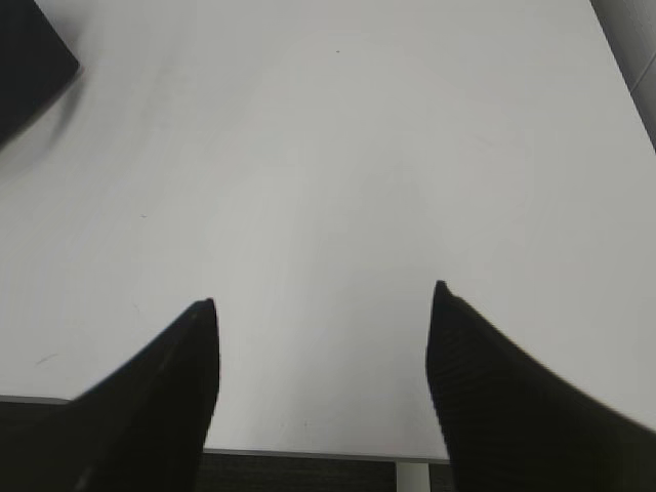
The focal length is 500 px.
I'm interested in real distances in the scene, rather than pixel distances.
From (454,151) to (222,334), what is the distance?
0.25 m

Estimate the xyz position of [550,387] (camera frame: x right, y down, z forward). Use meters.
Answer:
(0.035, 0.026, 0.081)

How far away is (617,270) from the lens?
0.39m

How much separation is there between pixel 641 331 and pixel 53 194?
45.8 cm

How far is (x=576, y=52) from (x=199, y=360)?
1.824ft

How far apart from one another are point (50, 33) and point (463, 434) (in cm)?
49.4

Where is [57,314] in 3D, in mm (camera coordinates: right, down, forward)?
(-190, 60, 353)

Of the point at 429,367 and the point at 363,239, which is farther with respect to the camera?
the point at 363,239

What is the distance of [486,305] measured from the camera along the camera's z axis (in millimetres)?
366

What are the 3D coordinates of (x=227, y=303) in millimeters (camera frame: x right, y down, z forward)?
(-74, 55, 361)

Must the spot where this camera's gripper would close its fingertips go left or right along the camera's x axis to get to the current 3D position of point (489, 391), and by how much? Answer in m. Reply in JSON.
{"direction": "right", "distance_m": 0.028}

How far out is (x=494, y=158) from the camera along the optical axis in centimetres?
44.5

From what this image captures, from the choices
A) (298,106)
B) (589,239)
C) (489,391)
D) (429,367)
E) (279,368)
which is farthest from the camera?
(298,106)

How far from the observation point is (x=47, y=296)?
0.36 metres

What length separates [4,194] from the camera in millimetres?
409

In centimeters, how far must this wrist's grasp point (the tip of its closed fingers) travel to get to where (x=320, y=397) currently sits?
22.3

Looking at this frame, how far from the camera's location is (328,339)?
1.143 ft

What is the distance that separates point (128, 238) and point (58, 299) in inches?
2.52

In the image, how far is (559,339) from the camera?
353 millimetres

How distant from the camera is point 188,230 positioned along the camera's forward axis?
0.40 m

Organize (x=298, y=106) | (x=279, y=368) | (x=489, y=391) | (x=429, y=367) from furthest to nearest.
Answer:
(x=298, y=106), (x=279, y=368), (x=429, y=367), (x=489, y=391)

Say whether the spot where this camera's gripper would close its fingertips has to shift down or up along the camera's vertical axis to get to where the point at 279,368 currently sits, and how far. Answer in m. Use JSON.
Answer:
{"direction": "down", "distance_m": 0.069}

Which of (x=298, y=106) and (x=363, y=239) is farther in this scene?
(x=298, y=106)

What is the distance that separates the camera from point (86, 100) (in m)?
0.47

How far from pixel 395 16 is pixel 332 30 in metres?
0.07

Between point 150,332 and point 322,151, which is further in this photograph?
point 322,151

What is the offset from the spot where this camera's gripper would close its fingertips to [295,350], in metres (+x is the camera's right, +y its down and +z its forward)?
(-0.023, 0.058, 0.223)
